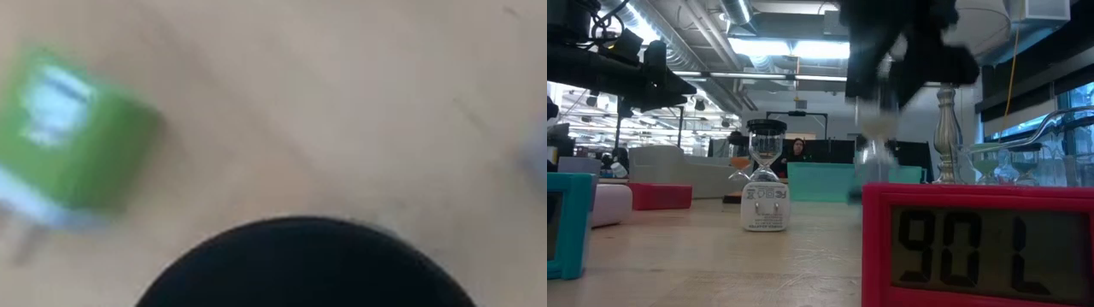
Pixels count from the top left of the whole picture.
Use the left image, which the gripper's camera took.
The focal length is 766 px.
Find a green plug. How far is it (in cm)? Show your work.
Location: (54, 144)
Edges: (23, 219), (97, 78)
Apparent size = sqrt((97 - 23)^2 + (219 - 78)^2) = 159 px
Physical size ≈ 3.9 cm
Depth = focal length * physical size / apparent size = 766 * 3.9 / 159 = 18.8 cm
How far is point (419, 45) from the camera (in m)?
0.196
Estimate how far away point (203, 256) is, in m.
0.083
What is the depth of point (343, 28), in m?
0.201
